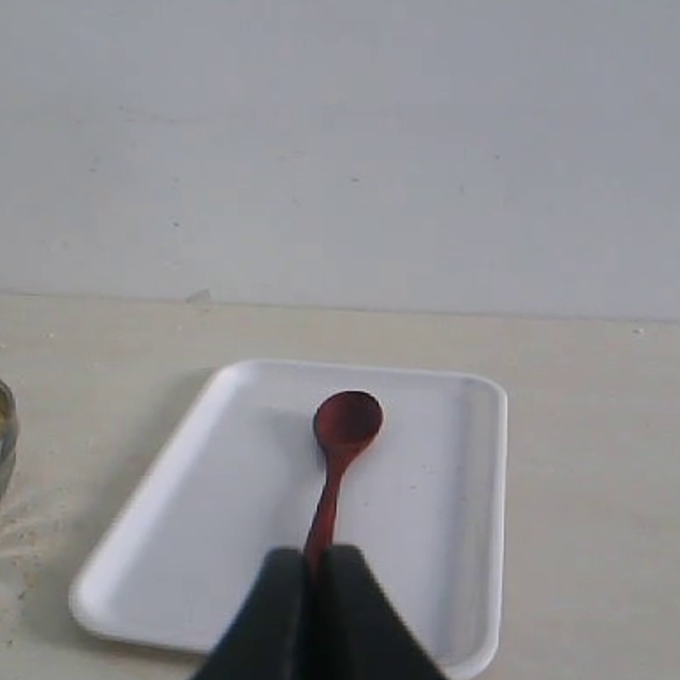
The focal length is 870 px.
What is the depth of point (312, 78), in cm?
61.5
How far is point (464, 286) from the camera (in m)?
0.679
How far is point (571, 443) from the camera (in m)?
0.526
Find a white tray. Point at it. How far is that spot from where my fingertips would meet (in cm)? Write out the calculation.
Where the fingertips would meet: at (314, 607), depth: about 12.0 cm
White tray: at (229, 492), depth: about 48.7 cm
Ahead = object depth - fingertip depth = 48.7 - 12.0 = 36.7 cm
Right of the fingertips: about -4.9 cm
Down from the fingertips: about 3.3 cm
Straight-line distance = sqrt(ahead^2 + right^2 + down^2) = sqrt(36.7^2 + (-4.9)^2 + 3.3^2) = 37.2 cm
